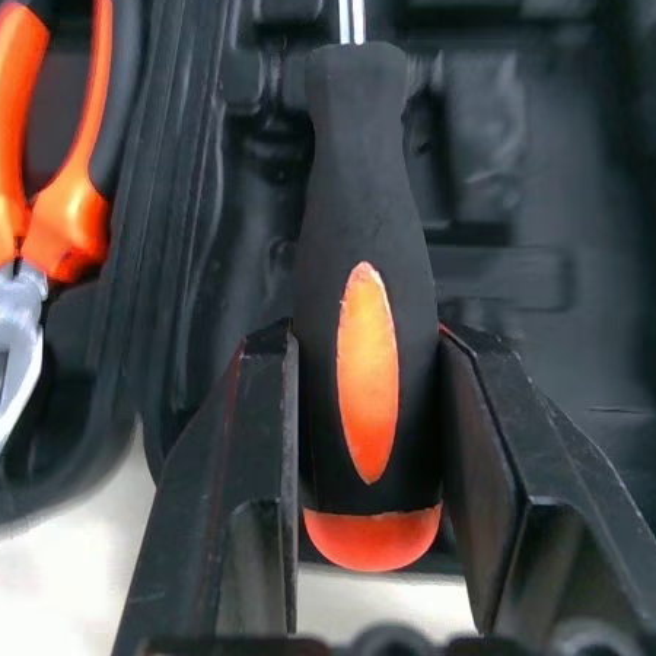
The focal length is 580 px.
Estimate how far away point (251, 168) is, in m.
0.16
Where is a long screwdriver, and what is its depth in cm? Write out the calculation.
Location: (362, 290)
Endpoints: (298, 264), (429, 262)
Span in the image = sqrt((429 - 298)**2 + (264 - 262)**2) = 131 px
Actual span ~ 1.9 cm
Distance from the camera = focal length * actual span / span in the image = 580 * 1.9 / 131 = 8.4 cm
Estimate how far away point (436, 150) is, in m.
0.16
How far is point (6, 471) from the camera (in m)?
0.14
